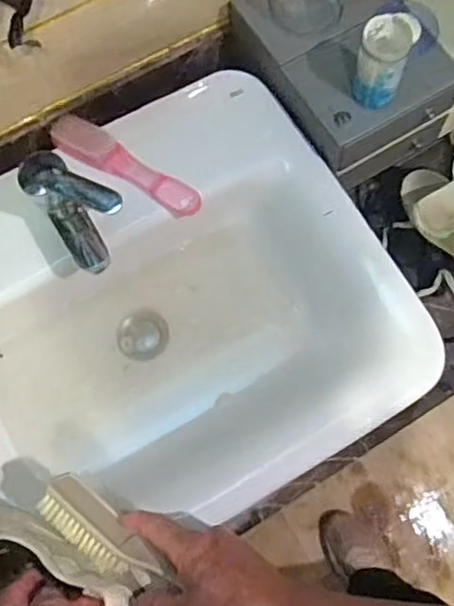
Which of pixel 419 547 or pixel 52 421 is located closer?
pixel 52 421

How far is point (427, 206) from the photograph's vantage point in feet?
2.245

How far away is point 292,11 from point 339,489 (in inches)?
38.68

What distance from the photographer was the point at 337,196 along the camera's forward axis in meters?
0.674

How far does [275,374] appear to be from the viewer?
0.700 metres

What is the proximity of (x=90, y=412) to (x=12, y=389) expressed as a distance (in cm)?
9.1

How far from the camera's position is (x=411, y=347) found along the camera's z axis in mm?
637

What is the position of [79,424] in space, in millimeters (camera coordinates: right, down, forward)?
(-170, 140, 722)

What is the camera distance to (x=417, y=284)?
755 mm

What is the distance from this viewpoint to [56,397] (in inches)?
28.51

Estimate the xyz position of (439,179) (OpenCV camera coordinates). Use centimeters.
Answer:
(25.1, -14.6, 70.5)

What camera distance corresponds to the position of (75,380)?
733 millimetres

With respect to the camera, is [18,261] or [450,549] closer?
[18,261]

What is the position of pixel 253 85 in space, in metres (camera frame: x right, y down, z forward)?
(0.031, -0.258, 0.712)

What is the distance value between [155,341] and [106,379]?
7.3cm

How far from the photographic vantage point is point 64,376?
2.400ft

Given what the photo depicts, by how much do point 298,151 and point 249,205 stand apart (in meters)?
0.085

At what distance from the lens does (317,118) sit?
0.660m

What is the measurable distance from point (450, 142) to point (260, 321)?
359 mm

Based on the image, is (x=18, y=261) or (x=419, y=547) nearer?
(x=18, y=261)

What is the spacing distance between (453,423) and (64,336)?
0.942 meters
